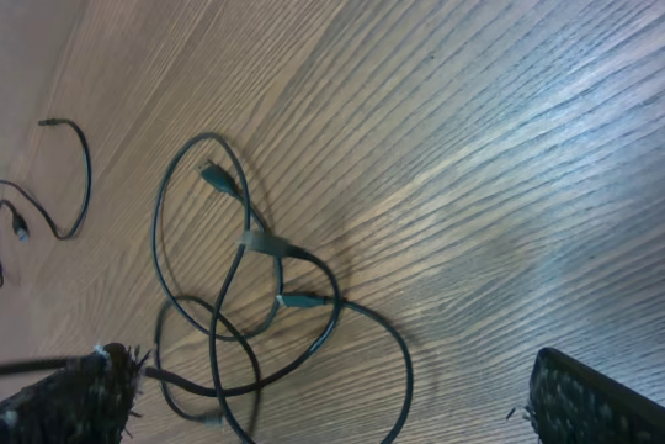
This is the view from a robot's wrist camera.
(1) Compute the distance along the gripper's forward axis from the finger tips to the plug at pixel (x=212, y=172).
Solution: approximately 25.2 cm
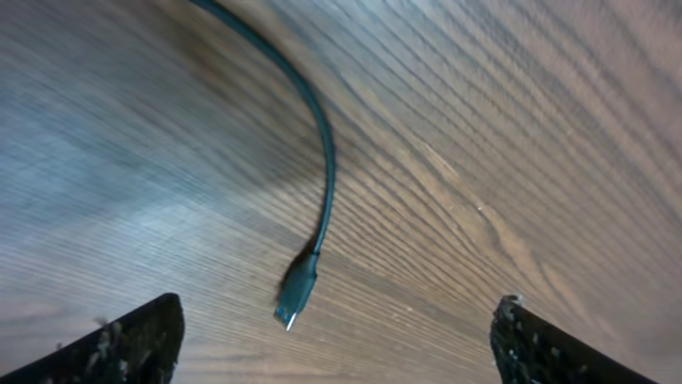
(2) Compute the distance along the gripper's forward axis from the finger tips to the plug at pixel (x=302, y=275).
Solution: approximately 6.9 cm
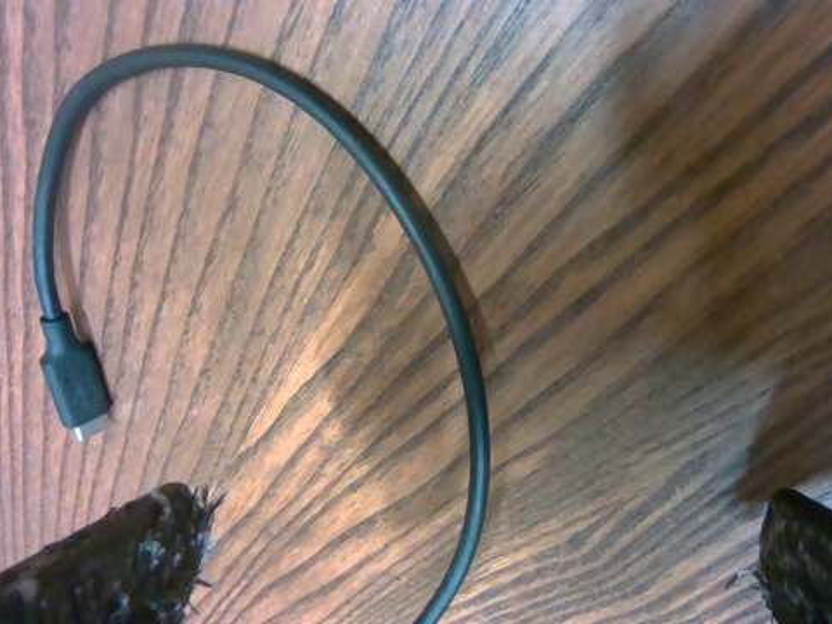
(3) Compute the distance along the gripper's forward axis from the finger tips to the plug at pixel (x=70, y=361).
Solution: approximately 6.3 cm
